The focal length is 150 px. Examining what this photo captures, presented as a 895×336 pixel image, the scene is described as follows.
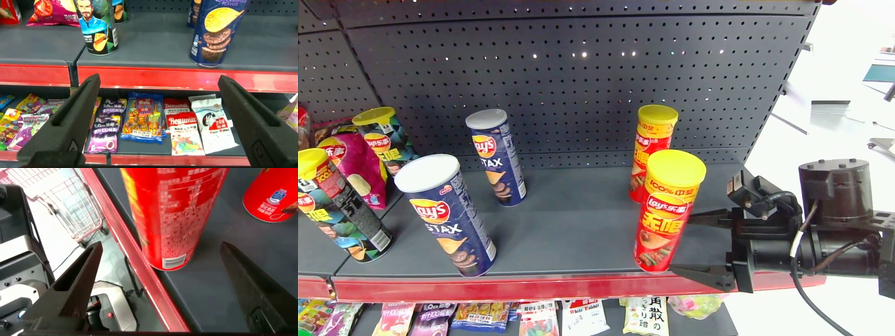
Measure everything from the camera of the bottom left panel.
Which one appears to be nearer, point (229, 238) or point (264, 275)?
point (264, 275)

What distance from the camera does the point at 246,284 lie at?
8.8cm

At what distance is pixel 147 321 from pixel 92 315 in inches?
13.75

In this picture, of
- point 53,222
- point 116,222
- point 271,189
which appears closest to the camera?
point 271,189

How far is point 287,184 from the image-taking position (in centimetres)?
15.1

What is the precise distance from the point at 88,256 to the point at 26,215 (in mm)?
462

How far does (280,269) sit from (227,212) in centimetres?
9.3

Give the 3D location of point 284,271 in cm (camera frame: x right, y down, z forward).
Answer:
(15.6, 2.2, 17.4)

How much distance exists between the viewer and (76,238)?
4.401 ft

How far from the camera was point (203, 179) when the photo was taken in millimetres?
70

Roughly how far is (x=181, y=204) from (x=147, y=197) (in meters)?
0.018

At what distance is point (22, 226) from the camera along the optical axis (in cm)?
40.9

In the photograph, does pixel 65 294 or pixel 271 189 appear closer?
pixel 65 294

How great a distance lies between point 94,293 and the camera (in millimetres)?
966

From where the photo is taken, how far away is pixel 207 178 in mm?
70

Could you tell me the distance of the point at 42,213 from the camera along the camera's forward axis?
1.586 metres

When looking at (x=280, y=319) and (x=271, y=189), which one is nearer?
(x=280, y=319)

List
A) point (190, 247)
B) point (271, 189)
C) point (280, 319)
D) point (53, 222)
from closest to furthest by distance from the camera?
point (280, 319), point (190, 247), point (271, 189), point (53, 222)

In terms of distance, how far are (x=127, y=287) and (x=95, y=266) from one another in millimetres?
1089

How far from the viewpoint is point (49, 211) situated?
1.532 metres

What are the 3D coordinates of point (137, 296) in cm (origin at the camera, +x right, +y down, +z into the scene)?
(-7.6, 30.2, 106.4)

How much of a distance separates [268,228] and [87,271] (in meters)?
0.222

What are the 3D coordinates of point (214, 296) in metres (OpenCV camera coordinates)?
(0.074, 0.049, 0.170)
